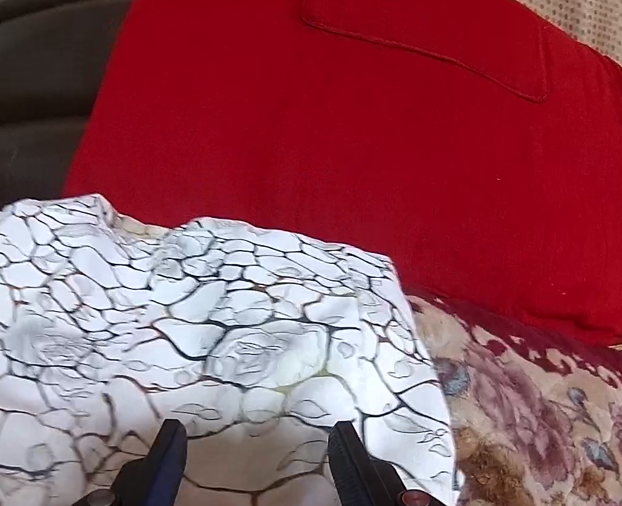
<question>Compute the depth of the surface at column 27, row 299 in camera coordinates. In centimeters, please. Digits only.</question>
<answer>19.8</answer>
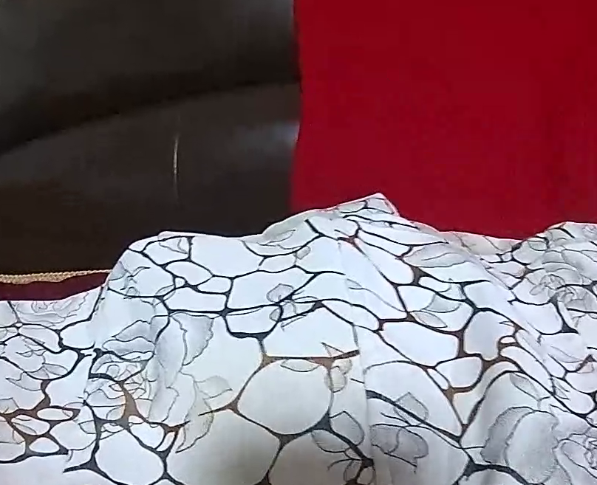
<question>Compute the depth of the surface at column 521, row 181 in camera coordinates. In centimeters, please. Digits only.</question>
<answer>33.9</answer>
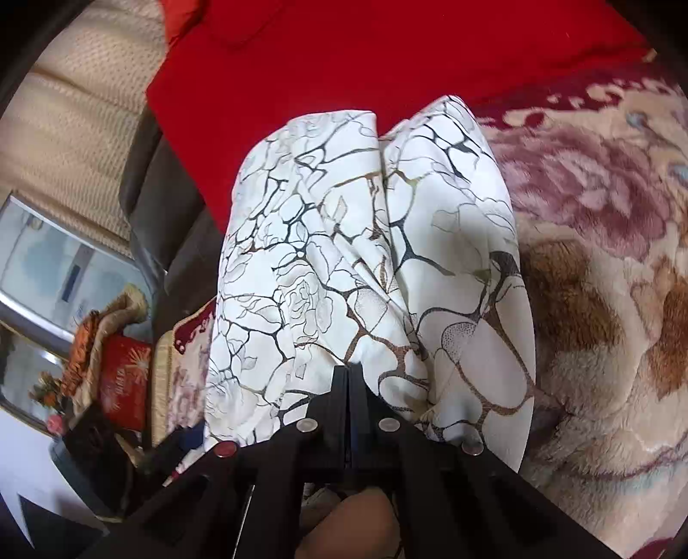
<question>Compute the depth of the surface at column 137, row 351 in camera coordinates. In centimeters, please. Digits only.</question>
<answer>63.4</answer>
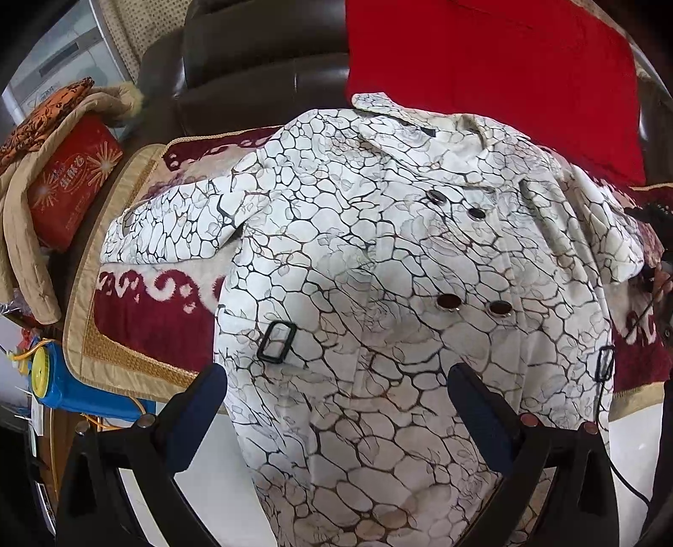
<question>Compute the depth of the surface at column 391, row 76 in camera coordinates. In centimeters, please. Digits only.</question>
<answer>41.1</answer>
